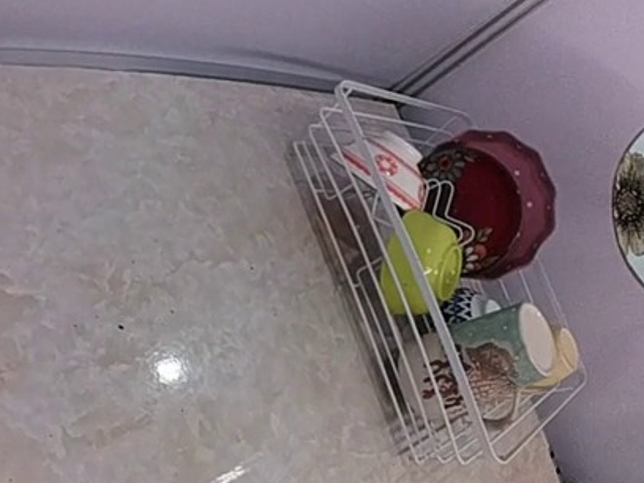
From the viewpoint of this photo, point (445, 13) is 75.3 cm away.
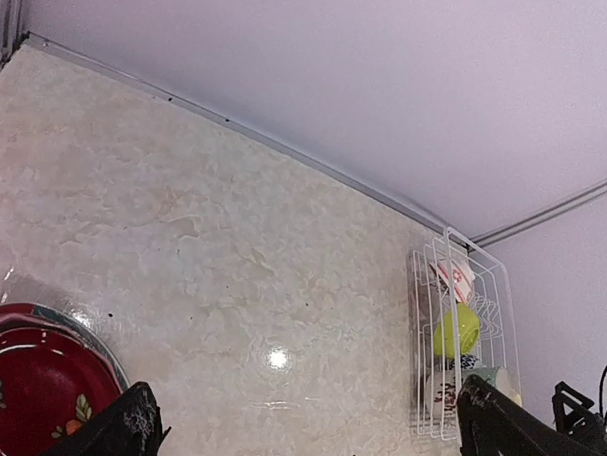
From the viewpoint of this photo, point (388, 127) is 58.8 cm away.
